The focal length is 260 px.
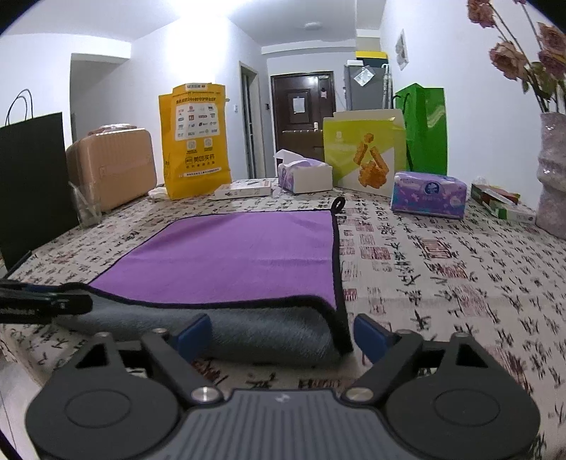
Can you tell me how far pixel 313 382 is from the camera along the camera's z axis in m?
0.14

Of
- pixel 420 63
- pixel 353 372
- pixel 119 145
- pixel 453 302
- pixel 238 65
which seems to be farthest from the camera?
pixel 238 65

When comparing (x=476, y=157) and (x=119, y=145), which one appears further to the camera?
(x=476, y=157)

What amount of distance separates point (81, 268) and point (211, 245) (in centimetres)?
21.3

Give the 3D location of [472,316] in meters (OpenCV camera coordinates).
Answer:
(0.155, 0.051, 0.173)

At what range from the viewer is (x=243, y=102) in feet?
10.76

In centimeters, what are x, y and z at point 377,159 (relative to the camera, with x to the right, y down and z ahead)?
(20.1, -20.6, 51.5)

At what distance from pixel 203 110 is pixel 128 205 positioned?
1.183 ft

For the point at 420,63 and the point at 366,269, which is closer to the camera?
the point at 366,269

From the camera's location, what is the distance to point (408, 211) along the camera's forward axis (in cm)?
41.4

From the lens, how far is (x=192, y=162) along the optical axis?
24.38 inches

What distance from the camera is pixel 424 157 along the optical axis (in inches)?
20.13

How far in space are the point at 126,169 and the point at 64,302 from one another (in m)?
0.65

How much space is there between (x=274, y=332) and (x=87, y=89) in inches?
186.31

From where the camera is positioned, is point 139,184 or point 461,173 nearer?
point 139,184

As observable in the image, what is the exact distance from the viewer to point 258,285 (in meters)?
0.24

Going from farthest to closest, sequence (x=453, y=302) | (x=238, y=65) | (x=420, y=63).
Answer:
1. (x=238, y=65)
2. (x=420, y=63)
3. (x=453, y=302)

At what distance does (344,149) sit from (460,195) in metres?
0.31

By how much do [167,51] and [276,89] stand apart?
2397mm

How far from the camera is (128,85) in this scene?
2548 mm

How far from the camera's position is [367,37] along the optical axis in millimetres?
2642

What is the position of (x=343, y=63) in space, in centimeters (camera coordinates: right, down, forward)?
(105.9, -343.0, 369.7)

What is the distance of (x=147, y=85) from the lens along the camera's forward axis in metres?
2.52
